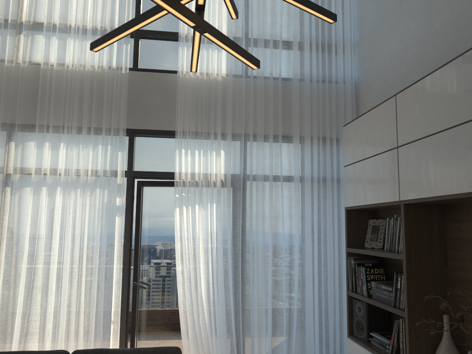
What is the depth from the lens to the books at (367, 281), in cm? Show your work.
Edges: (371, 266), (371, 297)
Real span across the line of sight ≈ 26.7 cm
Apparent span = 297 - 266 = 31 px
Focal length ≈ 410 px
Distance = focal length · real span / apparent span = 410 · 26.7 / 31 = 353.1 cm
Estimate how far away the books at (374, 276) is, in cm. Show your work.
Edges: (371, 266), (371, 296)
Real span across the line of sight ≈ 26.3 cm
Apparent span = 296 - 266 = 30 px
Distance = focal length · real span / apparent span = 410 · 26.3 / 30 = 359.4 cm
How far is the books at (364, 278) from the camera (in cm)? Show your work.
Edges: (369, 264), (369, 296)
Real span across the line of sight ≈ 28.3 cm
Apparent span = 296 - 264 = 32 px
Distance = focal length · real span / apparent span = 410 · 28.3 / 32 = 362.6 cm
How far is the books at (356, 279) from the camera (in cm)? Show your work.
Edges: (362, 256), (362, 295)
Real span across the line of sight ≈ 35.7 cm
Apparent span = 295 - 256 = 39 px
Distance = focal length · real span / apparent span = 410 · 35.7 / 39 = 375.3 cm
